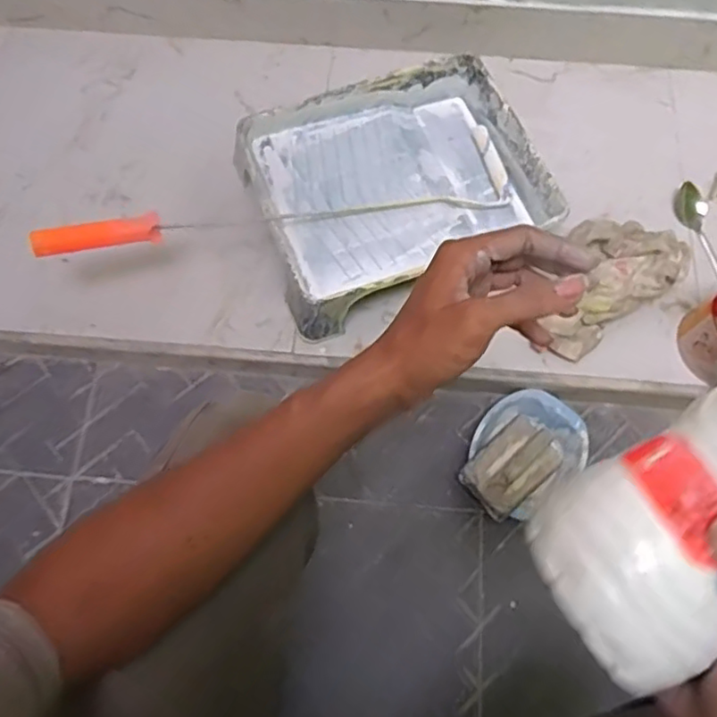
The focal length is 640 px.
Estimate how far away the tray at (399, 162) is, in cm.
83.5
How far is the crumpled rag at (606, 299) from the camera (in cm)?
77.7
